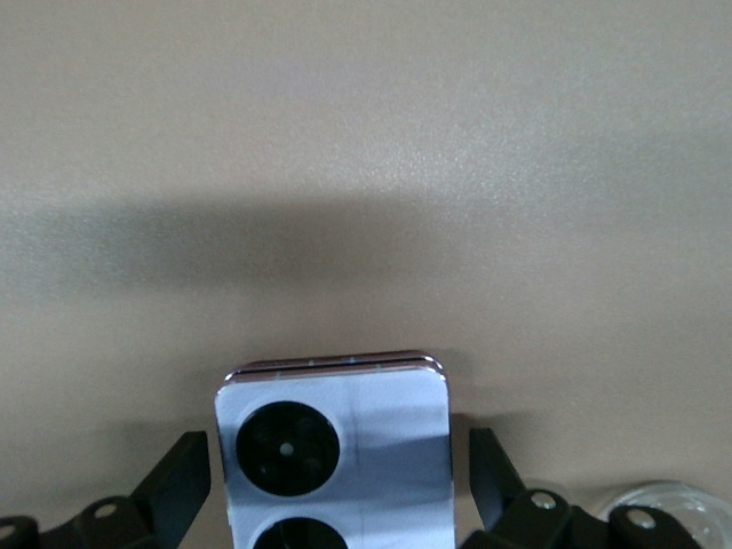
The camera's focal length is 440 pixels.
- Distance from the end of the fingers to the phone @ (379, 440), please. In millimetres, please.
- 28 mm
